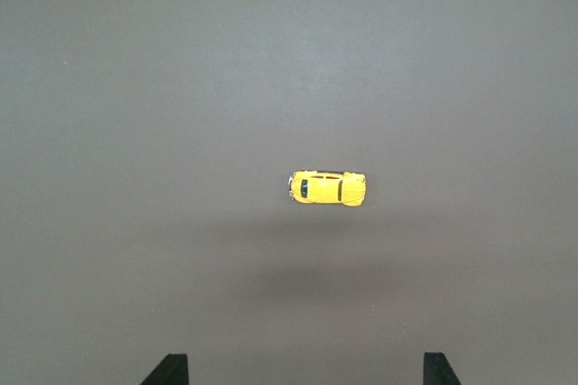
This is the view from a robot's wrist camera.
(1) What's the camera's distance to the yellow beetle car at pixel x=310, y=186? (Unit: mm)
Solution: 554
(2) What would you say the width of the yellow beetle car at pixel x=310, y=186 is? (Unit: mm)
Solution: 45
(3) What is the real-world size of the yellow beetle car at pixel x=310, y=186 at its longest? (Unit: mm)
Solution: 109
